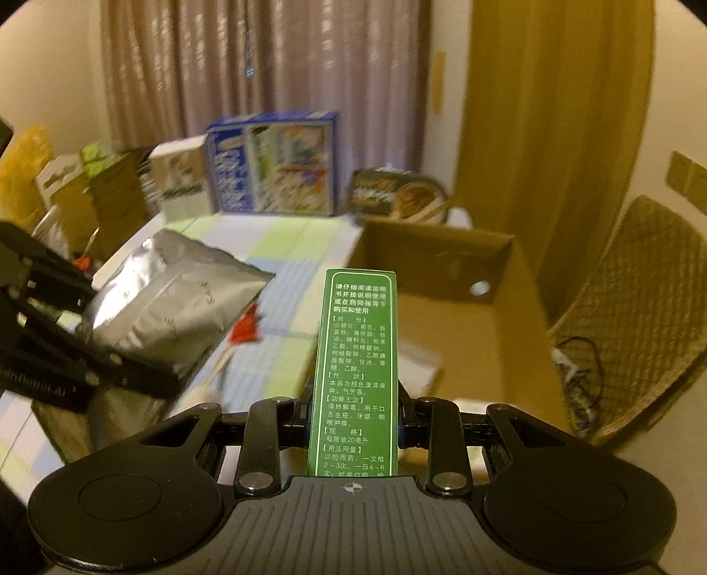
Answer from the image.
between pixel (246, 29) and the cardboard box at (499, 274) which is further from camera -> pixel (246, 29)
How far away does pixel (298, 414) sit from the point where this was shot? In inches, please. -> roughly 4.0 in
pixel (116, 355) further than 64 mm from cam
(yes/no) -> yes
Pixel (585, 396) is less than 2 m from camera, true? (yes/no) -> yes
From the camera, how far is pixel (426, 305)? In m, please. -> roughly 0.500 m
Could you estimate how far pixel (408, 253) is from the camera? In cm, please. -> roughly 46.7 cm
